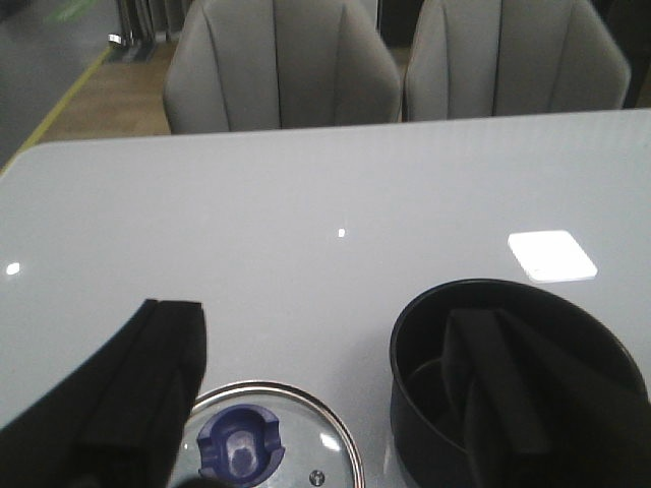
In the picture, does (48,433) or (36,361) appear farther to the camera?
(36,361)

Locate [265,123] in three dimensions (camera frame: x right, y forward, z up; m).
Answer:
(-0.137, 1.128, 0.221)

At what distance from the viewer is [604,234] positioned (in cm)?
61.8

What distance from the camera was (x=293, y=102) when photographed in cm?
112.2

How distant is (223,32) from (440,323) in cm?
81.6

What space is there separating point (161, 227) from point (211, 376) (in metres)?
0.252

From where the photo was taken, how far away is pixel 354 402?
420 millimetres

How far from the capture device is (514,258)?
0.582 metres

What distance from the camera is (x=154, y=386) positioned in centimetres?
8.2

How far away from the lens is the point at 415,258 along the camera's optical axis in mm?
582

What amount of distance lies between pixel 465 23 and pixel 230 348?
36.24 inches

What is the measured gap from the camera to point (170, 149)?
79.7cm

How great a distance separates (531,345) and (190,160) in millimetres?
734

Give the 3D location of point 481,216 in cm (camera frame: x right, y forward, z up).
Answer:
(20.2, 65.2, 0.7)

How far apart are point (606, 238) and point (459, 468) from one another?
1.400 ft

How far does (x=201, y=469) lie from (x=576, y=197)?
589 mm

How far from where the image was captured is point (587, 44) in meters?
1.067

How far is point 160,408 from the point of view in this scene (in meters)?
0.080

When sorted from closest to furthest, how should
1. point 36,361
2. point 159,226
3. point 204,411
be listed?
point 204,411, point 36,361, point 159,226

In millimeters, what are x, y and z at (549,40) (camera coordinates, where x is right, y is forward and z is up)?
(491, 1105, 398)

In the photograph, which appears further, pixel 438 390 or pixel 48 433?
pixel 438 390

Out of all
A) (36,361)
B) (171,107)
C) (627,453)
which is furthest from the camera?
(171,107)

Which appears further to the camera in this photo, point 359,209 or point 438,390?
point 359,209
